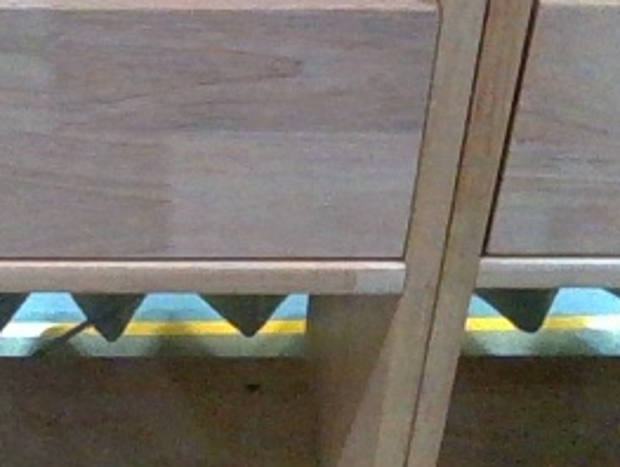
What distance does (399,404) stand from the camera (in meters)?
0.54

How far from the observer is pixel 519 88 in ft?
1.35

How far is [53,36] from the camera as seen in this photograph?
0.37 metres

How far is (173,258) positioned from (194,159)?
0.06m

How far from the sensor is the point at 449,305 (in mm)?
487

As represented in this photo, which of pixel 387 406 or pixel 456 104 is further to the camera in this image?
pixel 387 406

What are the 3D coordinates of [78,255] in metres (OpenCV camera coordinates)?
(-0.110, 0.011, 0.441)

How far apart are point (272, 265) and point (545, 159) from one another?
0.442 ft

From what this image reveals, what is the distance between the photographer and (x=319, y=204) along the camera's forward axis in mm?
437

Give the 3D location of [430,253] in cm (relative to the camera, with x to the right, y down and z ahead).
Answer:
(5.7, 0.9, 46.2)

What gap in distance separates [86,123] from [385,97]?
0.423ft

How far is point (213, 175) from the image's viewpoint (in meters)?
0.42

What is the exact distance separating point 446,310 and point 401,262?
4.1cm

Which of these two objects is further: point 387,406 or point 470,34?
point 387,406

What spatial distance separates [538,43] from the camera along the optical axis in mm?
397

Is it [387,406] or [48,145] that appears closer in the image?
[48,145]

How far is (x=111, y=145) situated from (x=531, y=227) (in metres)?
0.20

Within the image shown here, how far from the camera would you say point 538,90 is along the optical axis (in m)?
0.41

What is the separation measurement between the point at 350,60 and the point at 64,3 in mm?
119

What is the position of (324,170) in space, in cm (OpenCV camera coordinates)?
(0.6, -2.8, 42.6)

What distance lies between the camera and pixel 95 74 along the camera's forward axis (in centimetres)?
38.2
